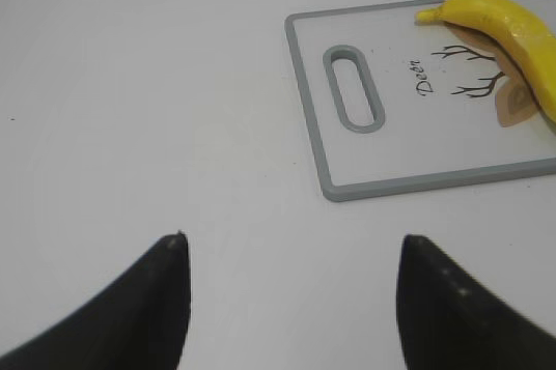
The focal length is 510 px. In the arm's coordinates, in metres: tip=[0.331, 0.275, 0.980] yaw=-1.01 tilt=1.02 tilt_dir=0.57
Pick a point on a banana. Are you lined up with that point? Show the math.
Banana: pixel (524, 35)
Going straight down, the gripper lands: below the image
Error right in the image ≈ 0.206 m
Error up in the image ≈ 0.307 m
Image right, in the arm's axes = (cos(yaw), sin(yaw)) = (cos(-1.01), sin(-1.01)) = (0.532, -0.847)
Image up, in the arm's axes = (-sin(yaw), cos(yaw)) = (0.847, 0.532)
Move = error right · image right + error up · image up = 0.206 · (0.532, -0.847) + 0.307 · (0.847, 0.532) = (0.370, -0.011) m
Target = tip + move = (0.331, 0.275) + (0.370, -0.011) = (0.701, 0.264) m
Length of the move = √(0.370² + (-0.011)²) = 0.370 m
Lined up (within 0.02 m)? 0.370 ≥ 0.02, so no
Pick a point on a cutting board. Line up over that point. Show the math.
Cutting board: pixel (416, 108)
Going straight down, the gripper lands: below the image
Error right in the image ≈ 0.109 m
Error up in the image ≈ 0.249 m
Image right, in the arm's axes = (cos(yaw), sin(yaw)) = (cos(-1.01), sin(-1.01)) = (0.532, -0.847)
Image up, in the arm's axes = (-sin(yaw), cos(yaw)) = (0.847, 0.532)
Move = error right · image right + error up · image up = 0.109 · (0.532, -0.847) + 0.249 · (0.847, 0.532) = (0.269, 0.040) m
Target = tip + move = (0.331, 0.275) + (0.269, 0.040) = (0.600, 0.315) m
Length of the move = √(0.269² + 0.040²) = 0.272 m
Already lined up (within 0.02 m)? 0.272 ≥ 0.02, so no
